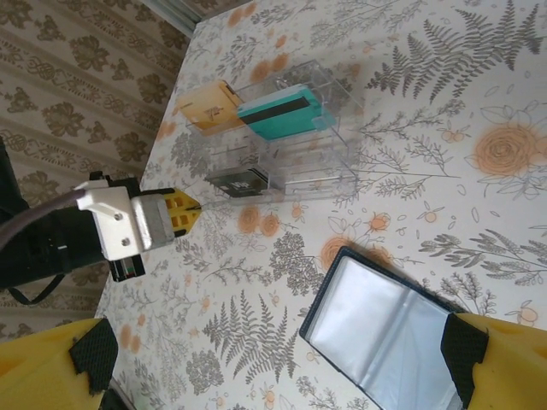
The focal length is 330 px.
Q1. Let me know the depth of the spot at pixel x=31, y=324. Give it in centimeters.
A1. 65.0 centimeters

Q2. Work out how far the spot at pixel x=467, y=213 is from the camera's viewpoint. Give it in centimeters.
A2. 27.4 centimeters

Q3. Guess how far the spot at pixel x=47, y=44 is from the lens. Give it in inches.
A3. 23.7 inches

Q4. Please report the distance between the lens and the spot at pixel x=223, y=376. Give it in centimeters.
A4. 40.1 centimeters

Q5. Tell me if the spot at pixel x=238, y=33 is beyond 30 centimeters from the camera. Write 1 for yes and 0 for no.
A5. 1

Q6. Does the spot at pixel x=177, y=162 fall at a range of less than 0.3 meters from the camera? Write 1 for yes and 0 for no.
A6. 0

